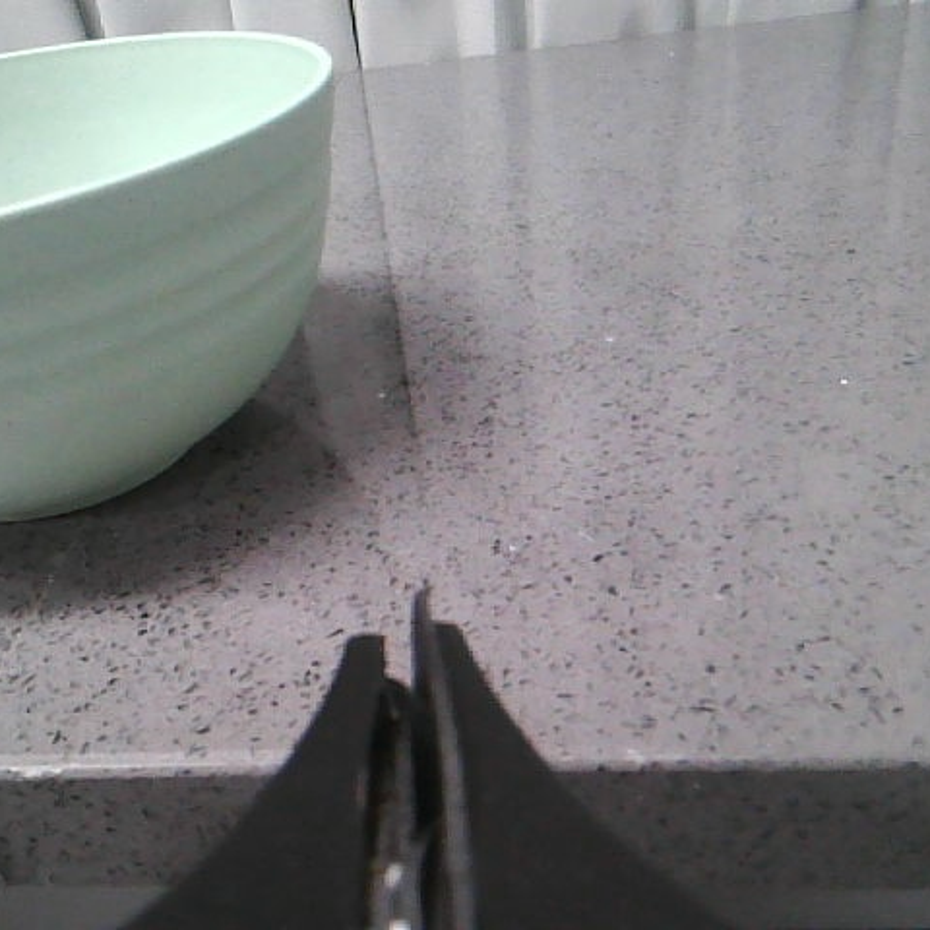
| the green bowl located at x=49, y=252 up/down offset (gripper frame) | 4.1 cm up |
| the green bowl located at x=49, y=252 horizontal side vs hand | Left |
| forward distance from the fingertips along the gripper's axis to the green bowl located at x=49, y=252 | 8.0 cm |
